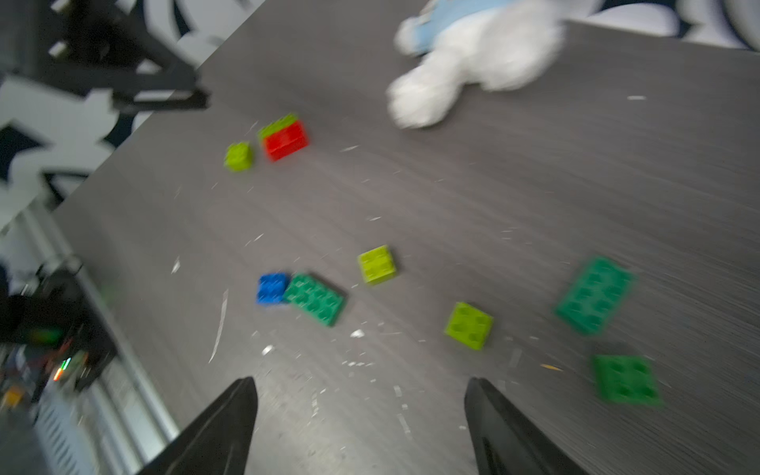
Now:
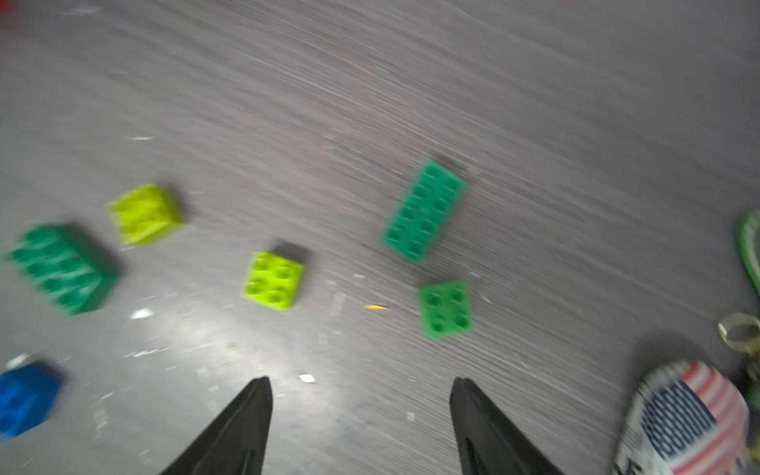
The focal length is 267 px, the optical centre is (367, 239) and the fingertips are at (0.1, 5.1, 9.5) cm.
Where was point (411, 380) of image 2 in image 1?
[591, 445]
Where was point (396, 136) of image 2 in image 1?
[564, 237]
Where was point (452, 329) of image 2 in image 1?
[639, 397]
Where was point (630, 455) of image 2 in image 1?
out of view
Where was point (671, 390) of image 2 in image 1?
out of view
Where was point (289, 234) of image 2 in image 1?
[474, 295]
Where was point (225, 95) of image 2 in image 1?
[432, 199]
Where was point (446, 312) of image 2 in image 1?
[631, 380]
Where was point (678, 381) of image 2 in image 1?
out of view
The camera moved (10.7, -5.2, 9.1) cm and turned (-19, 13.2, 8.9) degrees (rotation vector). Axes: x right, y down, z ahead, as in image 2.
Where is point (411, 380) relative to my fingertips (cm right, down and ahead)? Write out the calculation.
In image 1: (591, 445)
Lens distortion: small
Corrected for the turn = (591, 445) rotated by (19, -13.2, -8.9) degrees = (495, 290)
Disparity in y = 290 - 380 = -90 px
Pixels from centre = 290 - 239 = 51 px
Depth = (focal length · move down - pixels from centre · move ahead) / disparity = (267 · (-5.2) - 51 · 9.1) / (-90) = (-1388.4 - 464.1) / (-90) = -1852.5 / (-90) = 20.6 cm
Right of the camera ≈ 3.5 cm
Down from the camera ≈ 10.1 cm
Offset = (right, down, depth) - fingertips = (3.5, 10.1, 20.6) - (0.1, 5.1, 9.5) = (3.4, 5.0, 11.1) cm
Is that point where the fingertips would close? no
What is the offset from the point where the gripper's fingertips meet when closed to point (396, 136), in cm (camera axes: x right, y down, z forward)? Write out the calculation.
In image 1: (564, 237)
Lens distortion: small
Corrected for the turn = (564, 237) rotated by (19, -13.2, -8.9) degrees = (483, 126)
Disparity in x = 483 - 396 = 87 px
Pixels from centre = 483 - 367 = 116 px
Depth = (focal length · move right - pixels from centre · move ahead) / disparity = (267 · 10.7 - 116 · 9.1) / 87 = (2856.9 - 1055.6) / 87 = 1801.3 / 87 = 20.7 cm
Right of the camera ≈ 2.3 cm
Down from the camera ≈ -7.5 cm
Offset = (right, down, depth) - fingertips = (2.3, -7.5, 20.7) - (0.1, 5.1, 9.5) = (2.2, -12.6, 11.2) cm
Is that point where the fingertips would close? no
